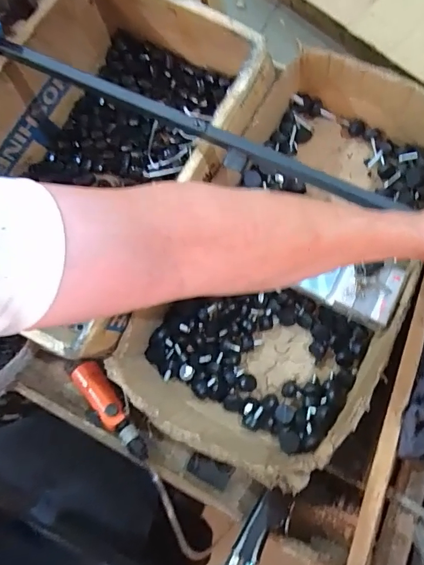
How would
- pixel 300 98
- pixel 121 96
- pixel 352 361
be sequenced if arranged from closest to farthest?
pixel 121 96 → pixel 352 361 → pixel 300 98

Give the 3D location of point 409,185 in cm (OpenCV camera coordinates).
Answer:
(34.0, -16.6, 64.2)

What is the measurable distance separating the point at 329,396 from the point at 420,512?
0.616ft

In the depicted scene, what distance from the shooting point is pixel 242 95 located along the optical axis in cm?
59.1

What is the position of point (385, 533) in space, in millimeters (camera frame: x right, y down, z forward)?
(220, 303, 512)

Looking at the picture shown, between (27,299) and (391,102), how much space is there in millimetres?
603

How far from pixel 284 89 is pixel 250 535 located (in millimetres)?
683

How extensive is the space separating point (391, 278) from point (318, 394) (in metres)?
0.212

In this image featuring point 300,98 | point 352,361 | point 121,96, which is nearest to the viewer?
point 121,96

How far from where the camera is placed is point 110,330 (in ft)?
1.977

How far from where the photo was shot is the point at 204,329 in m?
0.711

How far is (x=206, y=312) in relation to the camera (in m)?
0.714

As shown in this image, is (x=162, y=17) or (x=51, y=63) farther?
(x=162, y=17)

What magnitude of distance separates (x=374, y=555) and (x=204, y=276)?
1.378 feet

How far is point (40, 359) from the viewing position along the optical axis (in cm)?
82.4

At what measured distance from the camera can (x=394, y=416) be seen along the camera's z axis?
48.6cm

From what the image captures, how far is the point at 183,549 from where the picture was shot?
2.589ft

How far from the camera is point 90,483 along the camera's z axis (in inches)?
27.75

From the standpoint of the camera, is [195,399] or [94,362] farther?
[94,362]

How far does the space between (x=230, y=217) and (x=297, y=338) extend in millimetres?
389

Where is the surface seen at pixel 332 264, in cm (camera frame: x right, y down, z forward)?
(12.8, -2.0, 40.8)

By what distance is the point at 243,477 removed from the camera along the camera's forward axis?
738 mm

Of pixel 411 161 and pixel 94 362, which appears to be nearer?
pixel 411 161
